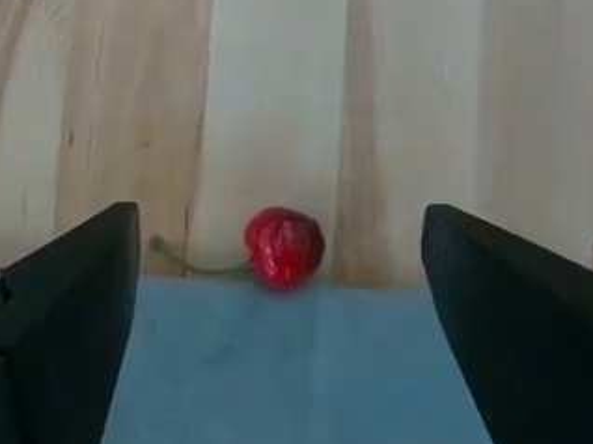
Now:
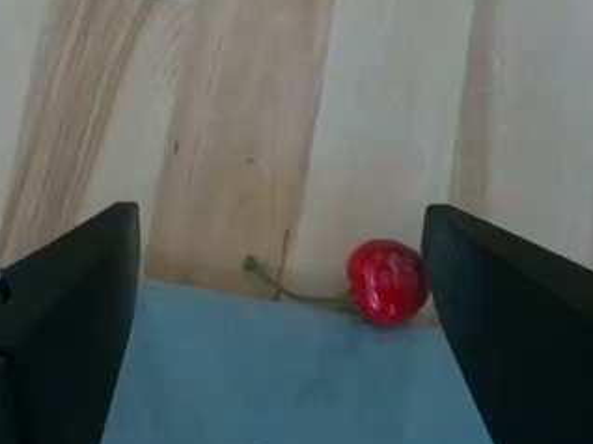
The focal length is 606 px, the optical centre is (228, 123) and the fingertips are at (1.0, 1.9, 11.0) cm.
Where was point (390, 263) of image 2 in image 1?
[284, 230]
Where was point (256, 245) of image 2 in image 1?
[159, 225]
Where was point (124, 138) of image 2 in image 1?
[17, 134]
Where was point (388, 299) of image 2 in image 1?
[283, 264]
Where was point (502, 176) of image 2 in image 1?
[388, 135]
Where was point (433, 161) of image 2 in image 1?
[322, 128]
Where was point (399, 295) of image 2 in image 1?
[293, 259]
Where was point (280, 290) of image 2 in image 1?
[185, 266]
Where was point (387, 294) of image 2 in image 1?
[281, 260]
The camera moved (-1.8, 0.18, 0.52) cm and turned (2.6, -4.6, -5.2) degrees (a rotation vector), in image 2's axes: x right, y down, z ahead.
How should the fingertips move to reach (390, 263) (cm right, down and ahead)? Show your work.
Match in image 1: (284, 230)
Lens distortion: small
Corrected for the turn = (284, 230) rotated by (-2.6, 4.6, 5.2) degrees = (323, 267)
Shift in x = 323 - 390 = -67 px
Pixels from centre = 323 - 228 = 95 px
Depth = (focal length × move right - pixels from centre × move ahead) / shift = (606 × (-1.8) - 95 × 0.52) / (-67) = (-1090.8 - 49.4) / (-67) = -1140.2 / (-67) = 17.0 cm
Right of the camera = (x - centre x) × depth / focal length = (390 - 228) × 17.0 / 606 = 4.5 cm
Down from the camera = (y - centre y) × depth / focal length = (263 - 123) × 17.0 / 606 = 3.9 cm
Offset = (right, down, depth) - fingertips = (4.5, 3.9, 17.0) - (1.0, 1.9, 11.0) = (3.5, 2.0, 6.0) cm
Between the fingers? no
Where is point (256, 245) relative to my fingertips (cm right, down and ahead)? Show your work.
Match in image 1: (159, 225)
Lens distortion: small
Corrected for the turn = (159, 225) rotated by (-2.6, 4.6, 5.2) degrees = (197, 248)
Shift in x = 197 - 256 = -59 px
Pixels from centre = 197 - 228 = -31 px
Depth = (focal length × move right - pixels from centre × move ahead) / shift = (606 × (-1.8) - (-31) × 0.52) / (-59) = (-1090.8 - (-16.12)) / (-59) = -1074.68 / (-59) = 18.2 cm
Right of the camera = (x - centre x) × depth / focal length = (256 - 228) × 18.2 / 606 = 0.8 cm
Down from the camera = (y - centre y) × depth / focal length = (245 - 123) × 18.2 / 606 = 3.7 cm
Offset = (right, down, depth) - fingertips = (0.8, 3.7, 18.2) - (1.0, 1.9, 11.0) = (-0.2, 1.8, 7.2) cm
Between the fingers? no
